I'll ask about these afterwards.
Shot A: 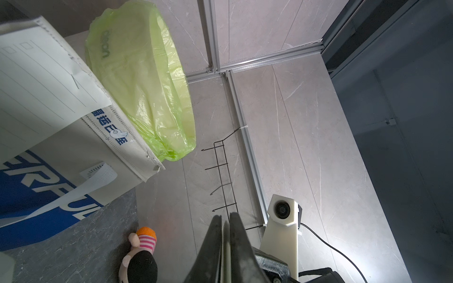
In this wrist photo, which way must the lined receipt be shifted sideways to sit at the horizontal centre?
Right.
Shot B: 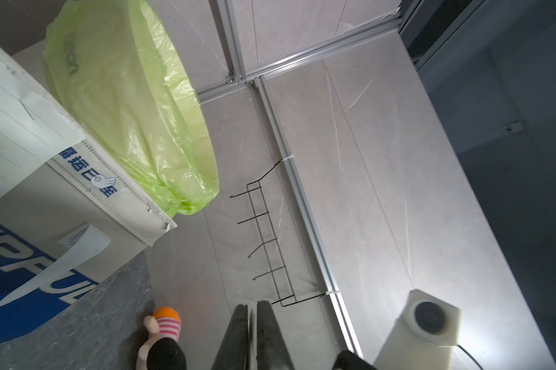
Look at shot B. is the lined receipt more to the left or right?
Left.
